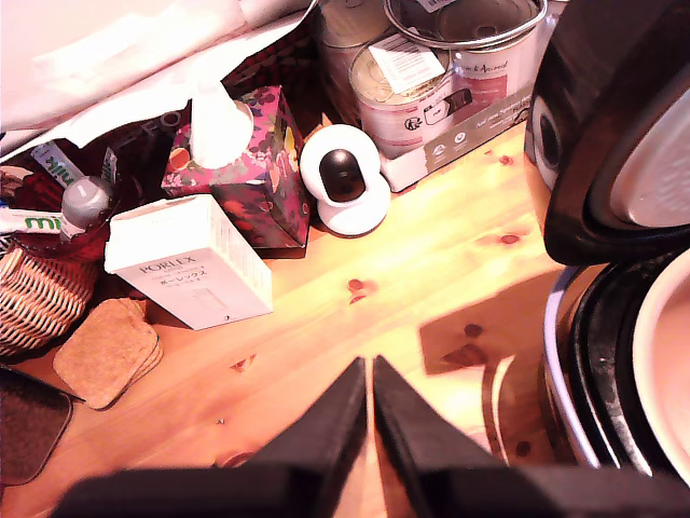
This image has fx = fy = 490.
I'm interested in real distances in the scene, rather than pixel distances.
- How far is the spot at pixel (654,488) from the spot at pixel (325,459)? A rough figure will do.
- 2 in
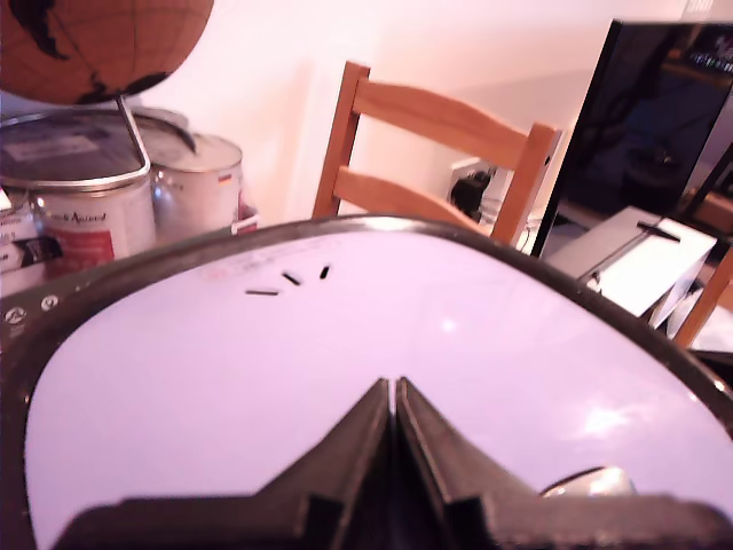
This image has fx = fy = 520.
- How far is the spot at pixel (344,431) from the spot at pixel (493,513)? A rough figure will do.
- 2 in
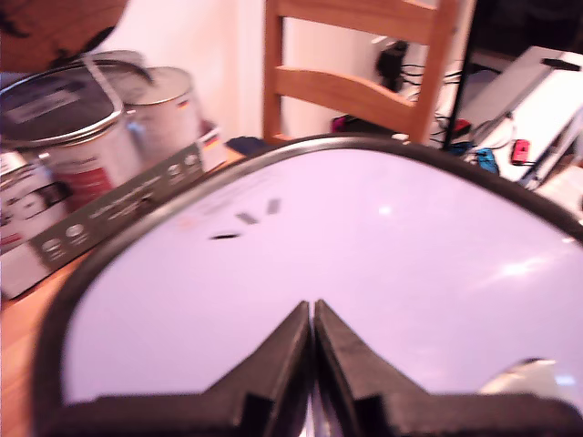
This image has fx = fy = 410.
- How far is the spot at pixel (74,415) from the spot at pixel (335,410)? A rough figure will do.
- 2 in
